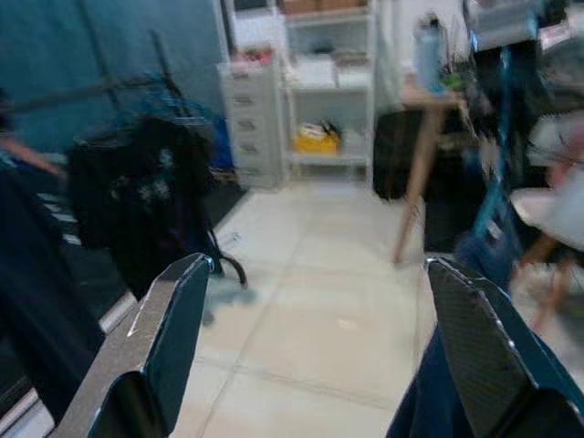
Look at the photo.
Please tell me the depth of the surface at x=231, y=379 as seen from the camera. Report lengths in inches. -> Somewhere near 43.8 inches.
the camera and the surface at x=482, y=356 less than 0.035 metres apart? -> Nope.
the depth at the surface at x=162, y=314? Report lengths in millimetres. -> Roughly 75 millimetres.
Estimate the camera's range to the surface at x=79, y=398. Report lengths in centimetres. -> About 6.2 centimetres from the camera.
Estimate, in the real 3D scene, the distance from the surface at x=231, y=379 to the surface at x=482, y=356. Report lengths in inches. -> It's about 45.7 inches.
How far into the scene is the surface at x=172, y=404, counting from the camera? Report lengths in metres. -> Depth: 0.077 metres.
